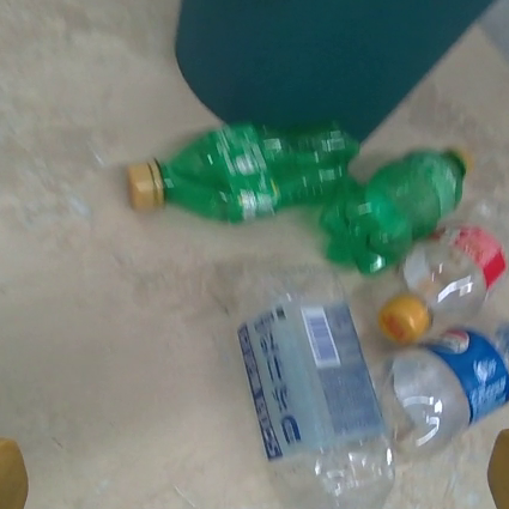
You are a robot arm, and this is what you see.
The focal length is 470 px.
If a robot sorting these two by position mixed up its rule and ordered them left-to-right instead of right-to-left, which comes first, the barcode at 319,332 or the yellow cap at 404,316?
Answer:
the barcode
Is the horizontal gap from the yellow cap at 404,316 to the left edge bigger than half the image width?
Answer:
yes
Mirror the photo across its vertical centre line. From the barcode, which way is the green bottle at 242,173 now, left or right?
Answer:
right
